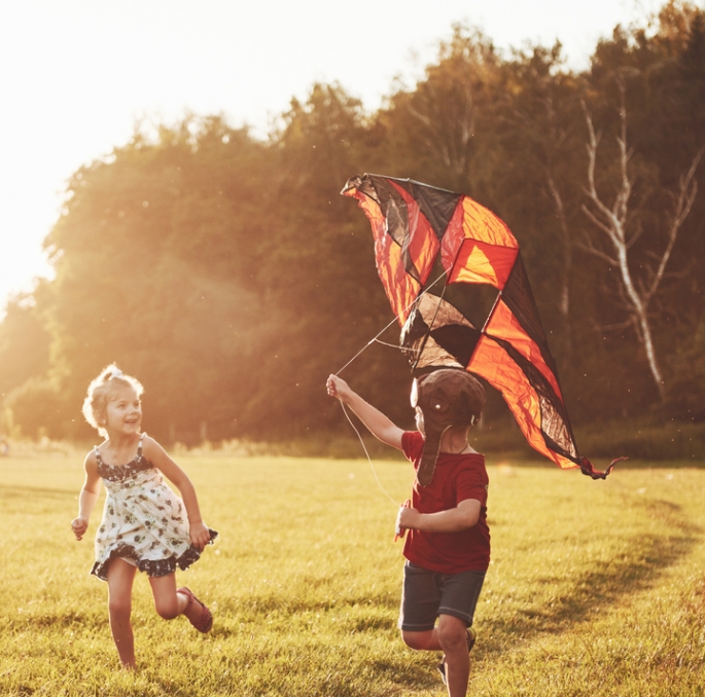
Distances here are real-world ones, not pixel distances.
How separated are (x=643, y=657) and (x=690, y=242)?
28.9 m

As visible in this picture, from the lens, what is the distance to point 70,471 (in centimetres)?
2364

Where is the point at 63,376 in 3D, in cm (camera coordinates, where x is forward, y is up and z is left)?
(4434, -147, 1497)

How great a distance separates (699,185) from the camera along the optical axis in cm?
3128

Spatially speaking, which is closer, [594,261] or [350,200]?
[594,261]

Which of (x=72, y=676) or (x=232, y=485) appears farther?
(x=232, y=485)

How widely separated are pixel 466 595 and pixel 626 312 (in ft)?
100

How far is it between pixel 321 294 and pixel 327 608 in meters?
32.5

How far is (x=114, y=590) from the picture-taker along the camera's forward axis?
16.7ft

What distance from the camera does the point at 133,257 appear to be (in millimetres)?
43969

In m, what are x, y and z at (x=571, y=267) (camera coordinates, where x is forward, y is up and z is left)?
(32.59, 3.07, -8.34)

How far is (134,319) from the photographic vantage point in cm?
4200

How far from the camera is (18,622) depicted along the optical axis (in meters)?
6.47

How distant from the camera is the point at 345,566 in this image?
8773 millimetres

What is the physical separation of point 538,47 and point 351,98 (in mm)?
11142

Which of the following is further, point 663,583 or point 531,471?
point 531,471

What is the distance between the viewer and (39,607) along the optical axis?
689 cm

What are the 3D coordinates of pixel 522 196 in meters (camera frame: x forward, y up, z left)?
(31.25, 5.54, -6.20)

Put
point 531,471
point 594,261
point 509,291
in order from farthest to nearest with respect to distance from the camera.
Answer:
point 594,261 → point 531,471 → point 509,291

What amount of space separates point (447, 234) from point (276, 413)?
34157mm

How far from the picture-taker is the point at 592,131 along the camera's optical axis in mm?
30547

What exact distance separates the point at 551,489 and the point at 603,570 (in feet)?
27.2

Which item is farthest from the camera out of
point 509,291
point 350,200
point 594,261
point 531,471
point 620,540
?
point 350,200
